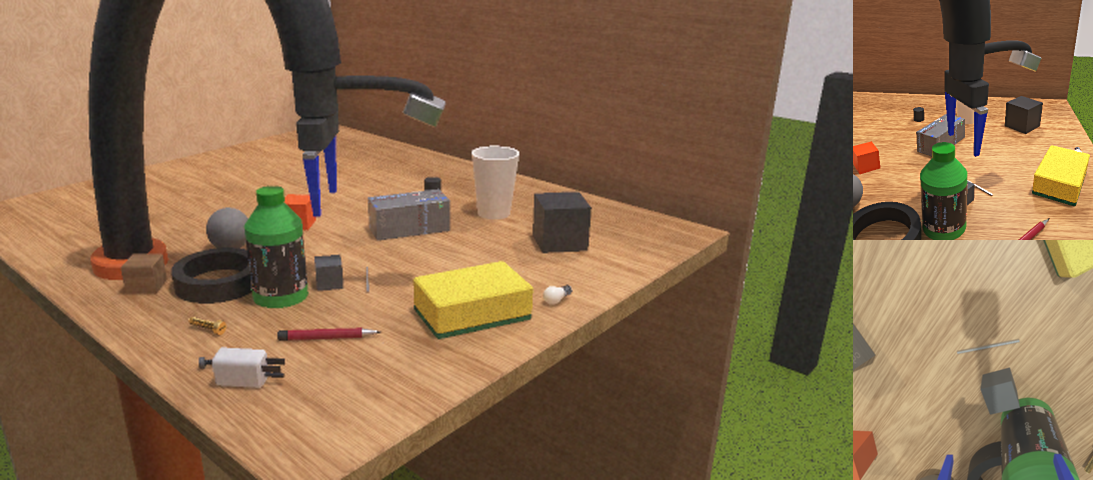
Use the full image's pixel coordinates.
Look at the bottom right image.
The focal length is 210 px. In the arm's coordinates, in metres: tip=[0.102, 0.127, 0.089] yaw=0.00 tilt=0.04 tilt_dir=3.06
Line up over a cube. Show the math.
Cube: at (999, 391)
Going straight down, the gripper lands at: (1001, 396)
Gap right in the image: about -0.003 m
Gap up in the image: about 0.006 m
Image right, in the arm's axes = (cos(yaw), sin(yaw)) = (cos(0.00), sin(0.00)) = (1.000, 0.000)
Image up, in the arm's axes = (-sin(yaw), cos(yaw)) = (0.000, 1.000)
Move = gap right * image right + gap up * image up = -0.003 * (1.000, 0.000) + 0.006 * (0.000, 1.000) = (-0.003, 0.006) m
Goal = tip + move = (0.102, 0.127) + (-0.003, 0.006) = (0.099, 0.133) m
Distance to move = sqrt((-0.003)^2 + 0.006^2) = 0.007 m
Lined up before the move (within 0.02 m)? 0.007 < 0.02, so yes
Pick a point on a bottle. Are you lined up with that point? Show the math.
Bottle: at (1032, 442)
Going straight down, the gripper lands at: (1001, 396)
Gap right in the image: about 0.025 m
Gap up in the image: about -0.021 m
Image right, in the arm's axes = (cos(yaw), sin(yaw)) = (cos(0.00), sin(0.00)) = (1.000, 0.000)
Image up, in the arm's axes = (-sin(yaw), cos(yaw)) = (0.000, 1.000)
Move = gap right * image right + gap up * image up = 0.025 * (1.000, 0.000) + (-0.021) * (0.000, 1.000) = (0.025, -0.021) m
Goal = tip + move = (0.102, 0.127) + (0.025, -0.021) = (0.127, 0.106) m
Distance to move = sqrt(0.025^2 + (-0.021)^2) = 0.033 m
Lined up (within 0.02 m)? 0.033 >= 0.02, so no
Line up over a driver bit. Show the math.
Driver bit: at (988, 346)
Going straight down, the gripper lands at: (1001, 396)
Gap right in the image: about -0.015 m
Gap up in the image: about 0.041 m
Image right, in the arm's axes = (cos(yaw), sin(yaw)) = (cos(0.00), sin(0.00)) = (1.000, 0.000)
Image up, in the arm's axes = (-sin(yaw), cos(yaw)) = (0.000, 1.000)
Move = gap right * image right + gap up * image up = -0.015 * (1.000, 0.000) + 0.041 * (0.000, 1.000) = (-0.015, 0.041) m
Goal = tip + move = (0.102, 0.127) + (-0.015, 0.041) = (0.087, 0.168) m
Distance to move = sqrt((-0.015)^2 + 0.041^2) = 0.044 m
Lined up before the move (within 0.02 m)? 0.044 >= 0.02, so no
